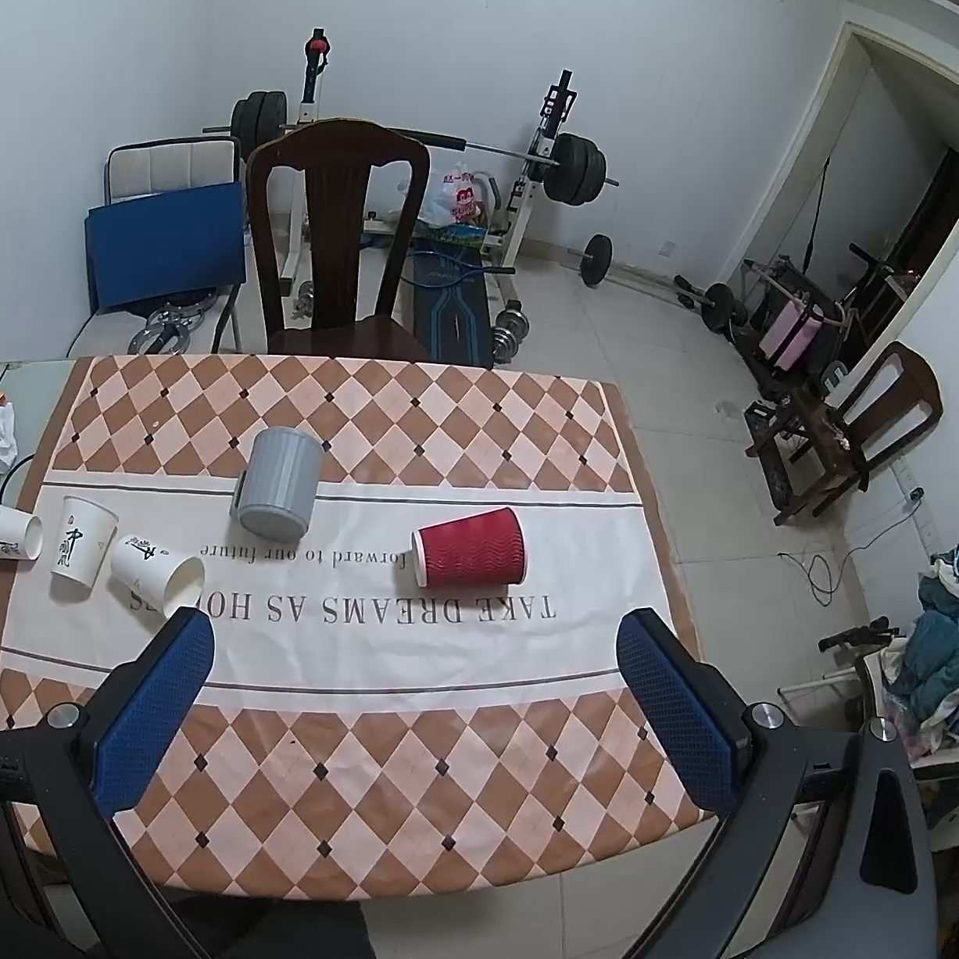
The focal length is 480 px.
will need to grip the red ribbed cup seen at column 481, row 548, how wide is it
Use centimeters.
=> I'd say 7.1 cm.
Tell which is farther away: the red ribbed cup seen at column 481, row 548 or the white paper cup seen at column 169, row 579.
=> the red ribbed cup
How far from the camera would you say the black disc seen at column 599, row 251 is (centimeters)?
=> Depth: 222.8 cm.
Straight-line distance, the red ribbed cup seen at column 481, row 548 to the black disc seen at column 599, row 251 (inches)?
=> About 91.7 in.
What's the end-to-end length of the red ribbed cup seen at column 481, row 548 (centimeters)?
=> That's around 11.3 cm.
